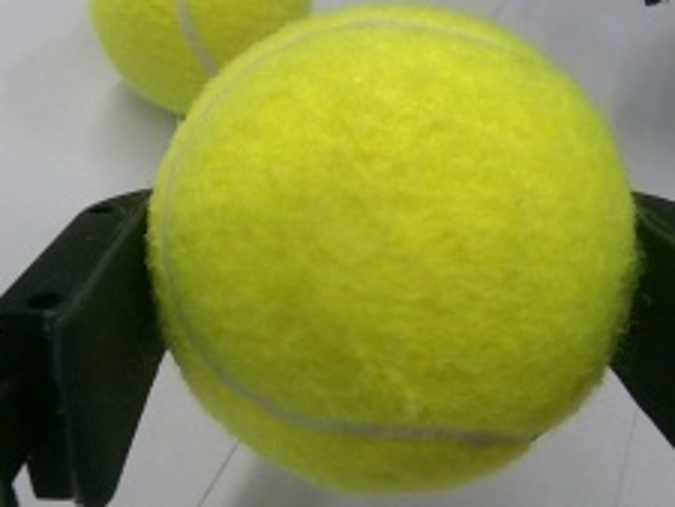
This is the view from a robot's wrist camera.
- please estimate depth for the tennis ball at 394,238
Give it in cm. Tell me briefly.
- It's 7.2 cm away.
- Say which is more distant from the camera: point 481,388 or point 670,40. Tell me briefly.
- I think point 670,40.
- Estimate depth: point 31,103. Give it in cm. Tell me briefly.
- Roughly 21.4 cm from the viewpoint.
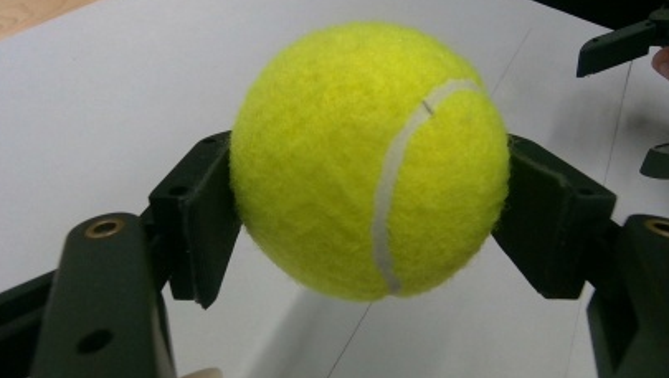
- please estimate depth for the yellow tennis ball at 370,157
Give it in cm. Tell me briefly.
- It's 7.0 cm away.
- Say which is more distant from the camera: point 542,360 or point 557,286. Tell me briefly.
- I think point 542,360.
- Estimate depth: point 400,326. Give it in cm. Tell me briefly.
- Roughly 16.6 cm from the viewpoint.
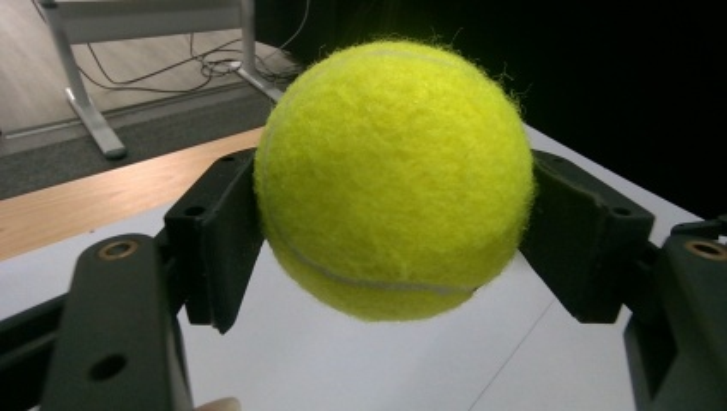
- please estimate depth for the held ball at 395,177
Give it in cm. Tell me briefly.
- It's 7.4 cm away.
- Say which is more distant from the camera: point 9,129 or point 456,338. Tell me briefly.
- I think point 9,129.
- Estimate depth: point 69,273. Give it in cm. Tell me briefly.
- Roughly 28.1 cm from the viewpoint.
